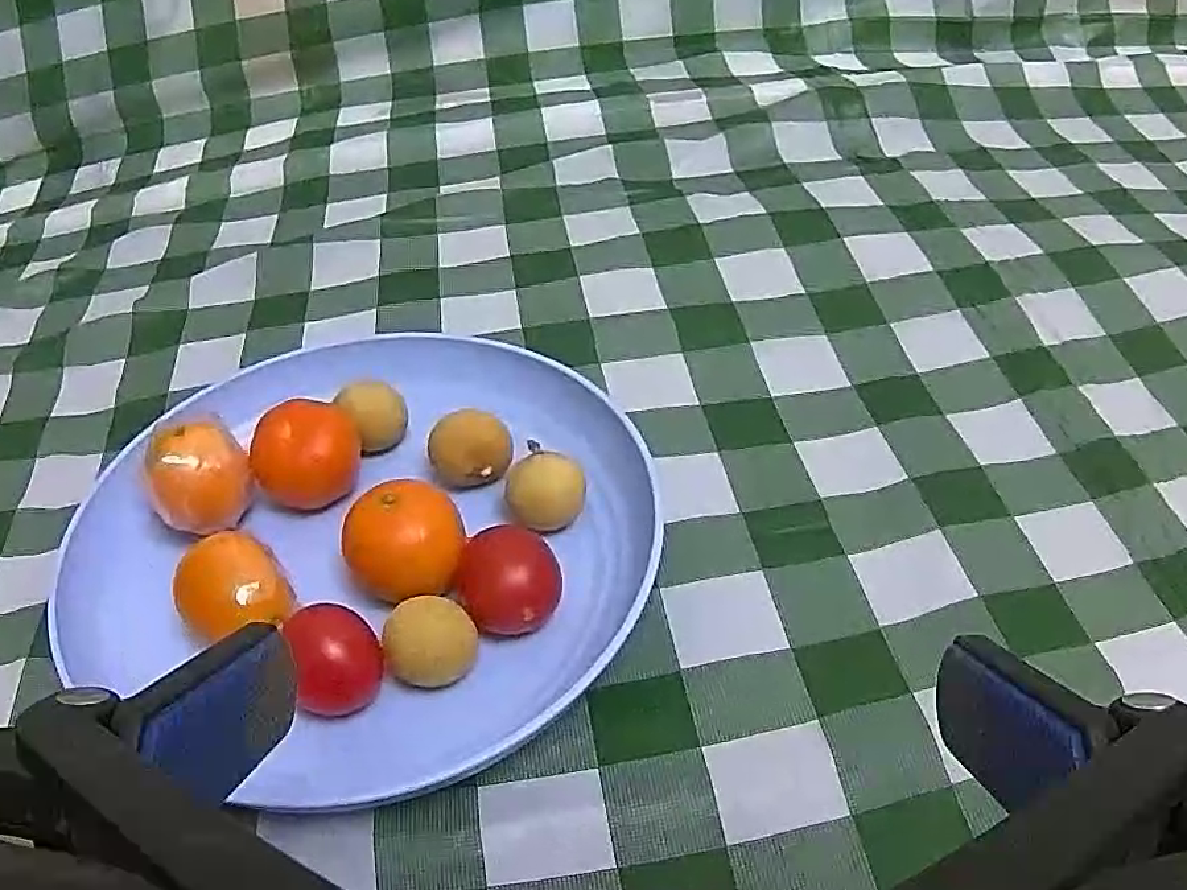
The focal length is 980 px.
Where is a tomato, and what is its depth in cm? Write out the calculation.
Position in the image: (505, 572)
Opposite edges: (477, 535), (540, 625)
Size in pixels = √((540 − 477)² + (625 − 535)²) = 110 px
Physical size ≈ 3.1 cm
Distance = focal length × physical size / size in pixels = 980 × 3.1 / 110 = 27.6 cm
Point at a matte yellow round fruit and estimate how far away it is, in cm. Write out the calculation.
Position in the image: (431, 643)
Opposite edges: (382, 641), (477, 641)
Size in pixels = 477 − 382 = 95 px
Physical size ≈ 2.6 cm
Distance = focal length × physical size / size in pixels = 980 × 2.6 / 95 = 26.8 cm
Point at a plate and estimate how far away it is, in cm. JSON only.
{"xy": [115, 631], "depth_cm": 27.2}
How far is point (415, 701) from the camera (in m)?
0.258
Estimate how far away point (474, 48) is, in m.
0.580
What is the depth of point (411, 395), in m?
0.349
